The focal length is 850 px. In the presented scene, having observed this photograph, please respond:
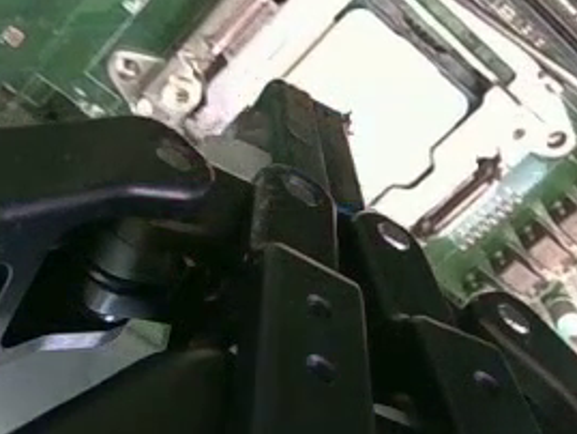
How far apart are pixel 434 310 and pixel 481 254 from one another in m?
0.133

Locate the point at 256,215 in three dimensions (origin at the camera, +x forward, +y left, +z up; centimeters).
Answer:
(11.3, 0.4, 0.0)

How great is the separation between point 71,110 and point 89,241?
0.110 meters

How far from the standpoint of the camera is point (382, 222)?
5.18 inches

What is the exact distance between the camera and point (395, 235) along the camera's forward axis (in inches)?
5.12

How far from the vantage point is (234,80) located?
19.9 centimetres

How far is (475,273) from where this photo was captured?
243 millimetres

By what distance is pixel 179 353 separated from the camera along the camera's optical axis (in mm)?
87

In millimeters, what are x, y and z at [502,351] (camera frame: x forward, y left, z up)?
(114, -28, -17)

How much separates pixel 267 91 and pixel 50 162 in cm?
6.9

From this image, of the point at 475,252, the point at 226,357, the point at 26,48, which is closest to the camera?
the point at 226,357

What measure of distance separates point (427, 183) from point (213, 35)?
6.7cm

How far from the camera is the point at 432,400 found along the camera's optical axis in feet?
0.303

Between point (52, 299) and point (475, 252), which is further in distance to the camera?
point (475, 252)

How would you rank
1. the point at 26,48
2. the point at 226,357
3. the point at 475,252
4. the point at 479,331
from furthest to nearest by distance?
the point at 475,252, the point at 26,48, the point at 479,331, the point at 226,357

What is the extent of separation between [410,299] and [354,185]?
3.4cm

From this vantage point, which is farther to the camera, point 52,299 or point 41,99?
point 41,99

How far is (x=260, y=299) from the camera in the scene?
0.296ft

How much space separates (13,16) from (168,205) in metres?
0.111

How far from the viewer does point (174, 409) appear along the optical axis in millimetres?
79

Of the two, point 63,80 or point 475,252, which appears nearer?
point 63,80

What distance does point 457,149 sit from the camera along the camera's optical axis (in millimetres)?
214

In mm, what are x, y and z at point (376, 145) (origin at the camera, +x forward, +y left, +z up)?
(211, -21, 18)
